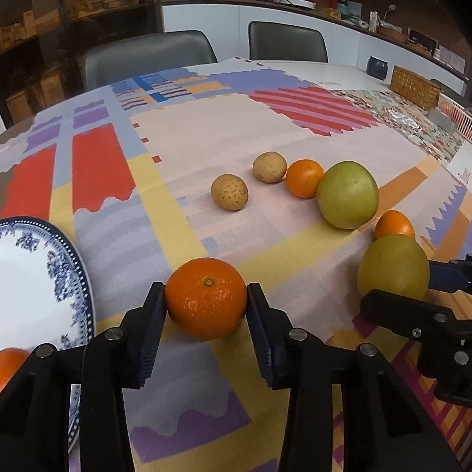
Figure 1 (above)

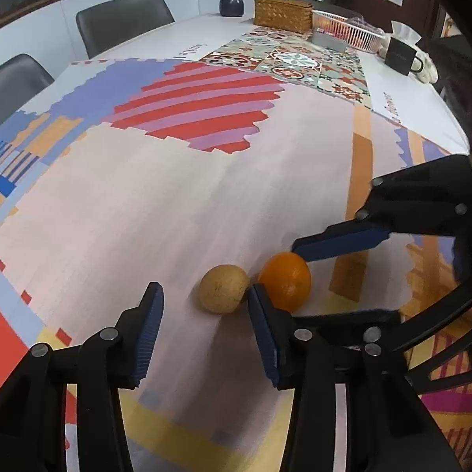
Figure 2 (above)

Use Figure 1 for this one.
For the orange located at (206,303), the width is 0.038 m.
